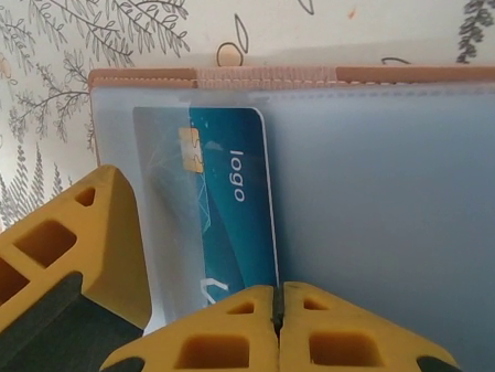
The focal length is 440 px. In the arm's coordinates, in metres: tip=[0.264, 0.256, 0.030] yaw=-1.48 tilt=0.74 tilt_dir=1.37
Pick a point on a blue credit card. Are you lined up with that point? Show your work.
Blue credit card: at (218, 200)
Where the gripper would land if lowered vertically: (304, 290)
Offset right in the image ≈ -0.024 m
Offset up in the image ≈ 0.017 m
Image right, in the arm's axes = (cos(yaw), sin(yaw)) = (cos(-1.48), sin(-1.48)) = (0.091, -0.996)
Image up, in the arm's axes = (-sin(yaw), cos(yaw)) = (0.996, 0.091)
Move = offset right * image right + offset up * image up = -0.024 * (0.091, -0.996) + 0.017 * (0.996, 0.091) = (0.015, 0.025) m
New position = tip + move = (0.264, 0.256) + (0.015, 0.025) = (0.279, 0.281) m
Length of the move = sqrt(0.015^2 + 0.025^2) = 0.029 m
Lined up (within 0.02 m)? 0.029 >= 0.02, so no
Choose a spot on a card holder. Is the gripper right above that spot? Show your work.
Card holder: at (419, 76)
Where the gripper would land if lowered vertically: (304, 290)
Offset right in the image ≈ 0.020 m
Offset up in the image ≈ 0.049 m
Image right, in the arm's axes = (cos(yaw), sin(yaw)) = (cos(-1.48), sin(-1.48)) = (0.091, -0.996)
Image up, in the arm's axes = (-sin(yaw), cos(yaw)) = (0.996, 0.091)
Move = offset right * image right + offset up * image up = 0.020 * (0.091, -0.996) + 0.049 * (0.996, 0.091) = (0.051, -0.015) m
New position = tip + move = (0.264, 0.256) + (0.051, -0.015) = (0.315, 0.241) m
Length of the move = sqrt(0.051^2 + (-0.015)^2) = 0.053 m
Lined up (within 0.02 m)? 0.053 >= 0.02, so no
